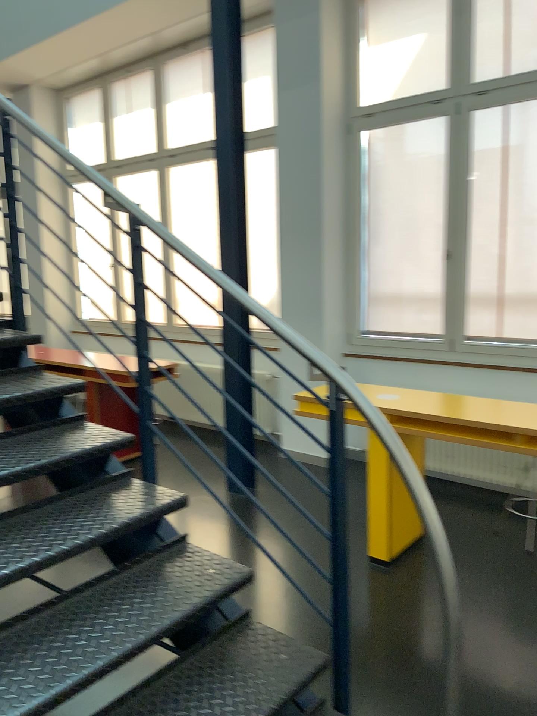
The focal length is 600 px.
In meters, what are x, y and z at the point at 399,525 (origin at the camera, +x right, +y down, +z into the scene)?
(0.75, 0.99, 3.36)

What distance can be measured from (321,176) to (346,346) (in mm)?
1372

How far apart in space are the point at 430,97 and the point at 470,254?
1175 millimetres

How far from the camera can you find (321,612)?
283 centimetres

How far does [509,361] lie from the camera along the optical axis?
418 centimetres

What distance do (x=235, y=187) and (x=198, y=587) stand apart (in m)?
2.92

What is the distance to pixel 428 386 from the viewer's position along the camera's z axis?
450 centimetres

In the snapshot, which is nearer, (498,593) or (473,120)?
(498,593)

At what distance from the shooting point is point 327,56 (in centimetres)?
446

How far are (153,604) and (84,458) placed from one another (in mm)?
732

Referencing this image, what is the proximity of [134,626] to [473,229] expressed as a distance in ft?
12.0

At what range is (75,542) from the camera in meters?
1.79

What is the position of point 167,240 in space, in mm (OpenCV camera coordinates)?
(-322, -355, 1931)

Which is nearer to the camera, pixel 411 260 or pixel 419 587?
pixel 419 587

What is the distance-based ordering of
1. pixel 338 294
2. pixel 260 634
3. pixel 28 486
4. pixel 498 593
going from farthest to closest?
pixel 338 294, pixel 498 593, pixel 28 486, pixel 260 634

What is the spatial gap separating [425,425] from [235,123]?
2390 mm

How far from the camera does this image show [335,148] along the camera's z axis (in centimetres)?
464

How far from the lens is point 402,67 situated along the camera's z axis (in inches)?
177

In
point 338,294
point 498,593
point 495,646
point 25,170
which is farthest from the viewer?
point 338,294

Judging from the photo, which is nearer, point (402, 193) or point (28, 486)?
point (28, 486)

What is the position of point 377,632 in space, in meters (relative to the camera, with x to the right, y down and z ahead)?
(0.49, 1.25, 2.65)

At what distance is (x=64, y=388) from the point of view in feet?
8.12

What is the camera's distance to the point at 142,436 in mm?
2303
